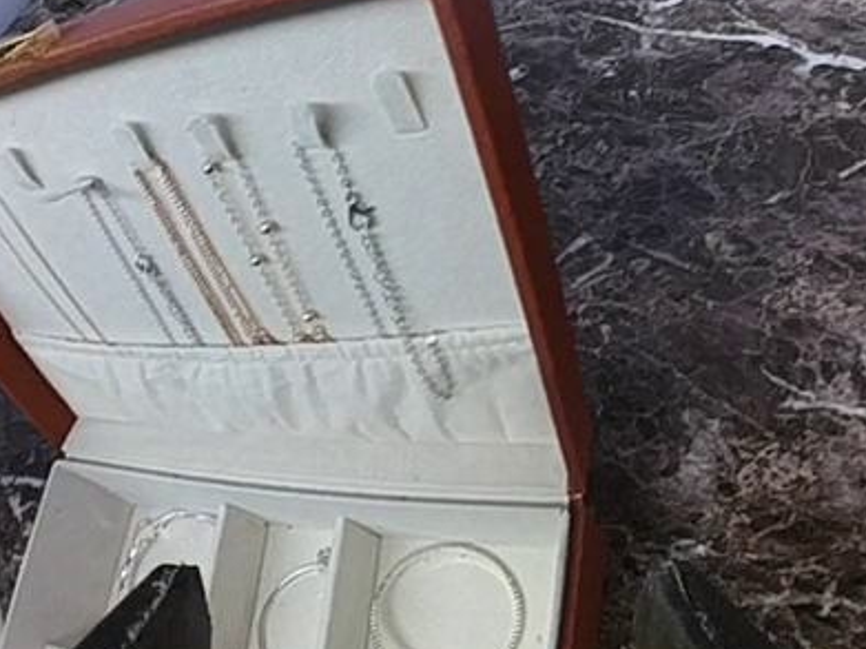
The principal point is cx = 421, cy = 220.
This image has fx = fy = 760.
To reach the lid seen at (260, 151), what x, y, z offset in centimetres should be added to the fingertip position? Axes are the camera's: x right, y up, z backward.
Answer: (-4.1, 7.0, -9.7)
